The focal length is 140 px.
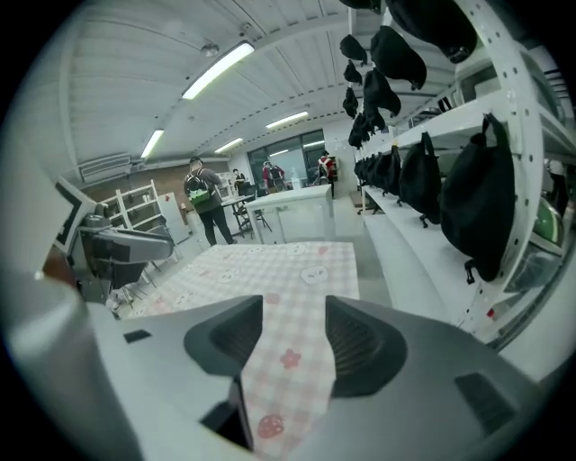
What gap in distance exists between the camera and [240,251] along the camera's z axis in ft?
1.757

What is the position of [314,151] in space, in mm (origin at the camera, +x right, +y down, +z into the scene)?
(756, -2869, 4470)

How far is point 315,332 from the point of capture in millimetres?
188

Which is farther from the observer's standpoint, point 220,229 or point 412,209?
point 220,229

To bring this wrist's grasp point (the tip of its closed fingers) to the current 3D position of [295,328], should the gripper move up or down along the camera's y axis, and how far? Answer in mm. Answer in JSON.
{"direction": "down", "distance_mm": 115}

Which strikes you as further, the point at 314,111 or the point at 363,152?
the point at 314,111

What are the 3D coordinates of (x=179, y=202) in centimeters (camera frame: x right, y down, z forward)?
(-374.2, -94.2, 362.0)

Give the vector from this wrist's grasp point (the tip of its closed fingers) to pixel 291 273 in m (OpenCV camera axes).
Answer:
(0.000, 0.060, 0.245)

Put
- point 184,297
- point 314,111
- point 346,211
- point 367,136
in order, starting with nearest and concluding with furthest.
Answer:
point 184,297 < point 367,136 < point 346,211 < point 314,111

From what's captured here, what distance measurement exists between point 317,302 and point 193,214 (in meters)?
4.841

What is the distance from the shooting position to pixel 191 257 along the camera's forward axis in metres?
2.257

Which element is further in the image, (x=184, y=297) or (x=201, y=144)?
(x=201, y=144)

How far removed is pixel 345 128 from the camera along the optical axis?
11.921 ft

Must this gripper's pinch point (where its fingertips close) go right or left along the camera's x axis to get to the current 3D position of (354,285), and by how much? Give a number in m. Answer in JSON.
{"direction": "right", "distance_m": 0.132}

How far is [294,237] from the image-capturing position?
82.93 inches

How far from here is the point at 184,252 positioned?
2554 mm

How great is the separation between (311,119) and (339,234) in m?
4.333

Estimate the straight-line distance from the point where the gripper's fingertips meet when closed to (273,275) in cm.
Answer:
26.3

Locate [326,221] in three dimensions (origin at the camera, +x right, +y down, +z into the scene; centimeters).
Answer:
(26.3, -7.9, 107.2)

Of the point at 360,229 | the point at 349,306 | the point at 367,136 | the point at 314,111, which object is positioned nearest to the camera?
the point at 349,306

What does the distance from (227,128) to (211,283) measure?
14.421 ft

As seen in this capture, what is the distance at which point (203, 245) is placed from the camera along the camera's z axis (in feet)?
8.817

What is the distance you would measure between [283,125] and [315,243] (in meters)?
5.132

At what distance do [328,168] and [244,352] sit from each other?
169.49 inches

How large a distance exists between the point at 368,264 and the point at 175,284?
54.89 inches

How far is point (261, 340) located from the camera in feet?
0.627

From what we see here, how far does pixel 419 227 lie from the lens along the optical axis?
17.55 inches
